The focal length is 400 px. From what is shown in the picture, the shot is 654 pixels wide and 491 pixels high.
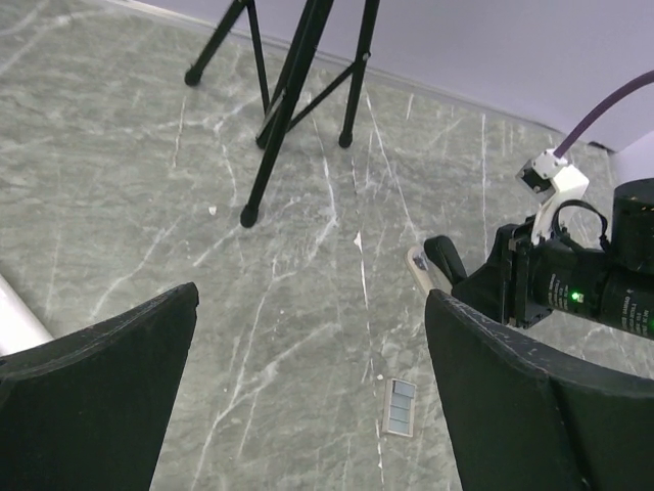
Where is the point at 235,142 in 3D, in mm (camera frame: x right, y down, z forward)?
(-110, -129, 489)

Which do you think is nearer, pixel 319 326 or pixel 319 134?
pixel 319 326

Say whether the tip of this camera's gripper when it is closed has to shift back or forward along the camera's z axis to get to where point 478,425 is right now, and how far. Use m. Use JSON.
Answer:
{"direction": "back", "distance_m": 0.054}

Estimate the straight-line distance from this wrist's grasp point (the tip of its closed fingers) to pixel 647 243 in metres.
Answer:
0.266

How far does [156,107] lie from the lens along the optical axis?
1.535ft

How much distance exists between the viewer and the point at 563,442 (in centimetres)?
6.1

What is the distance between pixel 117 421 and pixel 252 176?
1.334 ft

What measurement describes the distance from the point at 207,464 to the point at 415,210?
1.282ft

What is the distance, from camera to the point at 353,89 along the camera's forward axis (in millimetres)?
452

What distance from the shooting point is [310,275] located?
1.484 ft

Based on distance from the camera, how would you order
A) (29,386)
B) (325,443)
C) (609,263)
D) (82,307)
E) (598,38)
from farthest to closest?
(598,38) → (325,443) → (82,307) → (609,263) → (29,386)

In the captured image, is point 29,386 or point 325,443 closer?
point 29,386

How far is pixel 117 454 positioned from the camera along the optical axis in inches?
3.72

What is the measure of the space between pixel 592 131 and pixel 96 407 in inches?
37.95

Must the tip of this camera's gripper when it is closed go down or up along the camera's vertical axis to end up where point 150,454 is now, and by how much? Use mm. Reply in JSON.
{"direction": "down", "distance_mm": 41}

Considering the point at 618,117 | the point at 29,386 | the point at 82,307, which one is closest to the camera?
the point at 29,386

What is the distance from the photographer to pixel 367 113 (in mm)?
599

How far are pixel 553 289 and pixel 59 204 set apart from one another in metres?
0.465

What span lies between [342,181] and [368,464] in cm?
33.0

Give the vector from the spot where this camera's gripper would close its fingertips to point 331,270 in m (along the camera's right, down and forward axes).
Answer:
(0.013, 0.008, 0.316)

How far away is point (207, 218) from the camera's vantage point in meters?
0.436

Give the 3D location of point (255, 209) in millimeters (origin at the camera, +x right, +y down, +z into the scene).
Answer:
(-75, -42, 430)

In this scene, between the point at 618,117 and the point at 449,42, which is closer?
the point at 449,42

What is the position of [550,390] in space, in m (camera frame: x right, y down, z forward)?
(0.037, 0.023, 0.065)

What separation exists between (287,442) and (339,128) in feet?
1.322

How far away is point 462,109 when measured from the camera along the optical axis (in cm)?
69.1

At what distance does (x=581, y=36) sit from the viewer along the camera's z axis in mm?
609
